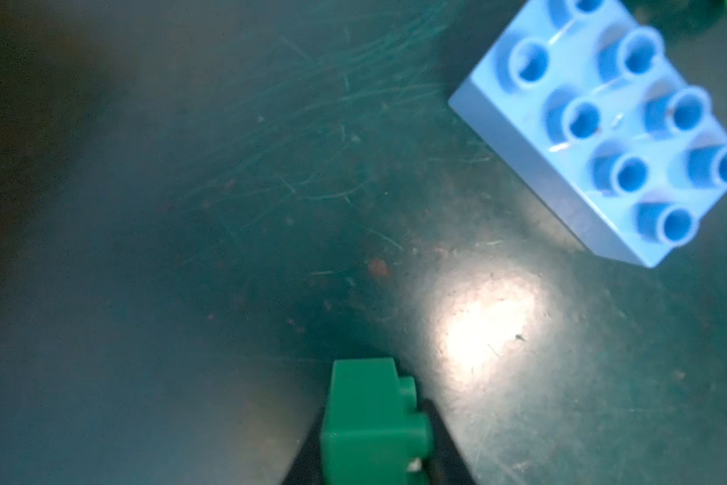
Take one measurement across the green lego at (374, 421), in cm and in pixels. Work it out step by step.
Physical size ≈ 2.5 cm
Edges: (323, 421), (429, 421)
Apparent size = 429 - 323 = 106 px
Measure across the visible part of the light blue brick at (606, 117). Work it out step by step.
Physical size ≈ 6.4 cm
Edges: (512, 20), (702, 216)
Apparent size = √((702 - 512)² + (216 - 20)²) = 273 px
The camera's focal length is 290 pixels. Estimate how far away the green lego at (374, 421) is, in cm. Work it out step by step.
Depth = focal length · physical size / apparent size = 290 · 2.5 / 106 = 6.8 cm
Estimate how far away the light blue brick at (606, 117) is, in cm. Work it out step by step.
Depth = focal length · physical size / apparent size = 290 · 6.4 / 273 = 6.8 cm
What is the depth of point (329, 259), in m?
0.092
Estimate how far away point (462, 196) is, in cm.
8.9
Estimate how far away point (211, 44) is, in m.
0.083
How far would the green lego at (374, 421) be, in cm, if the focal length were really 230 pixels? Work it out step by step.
Depth = focal length · physical size / apparent size = 230 · 2.5 / 106 = 5.4 cm
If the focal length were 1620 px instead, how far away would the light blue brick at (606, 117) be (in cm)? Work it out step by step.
Depth = focal length · physical size / apparent size = 1620 · 6.4 / 273 = 38.0 cm
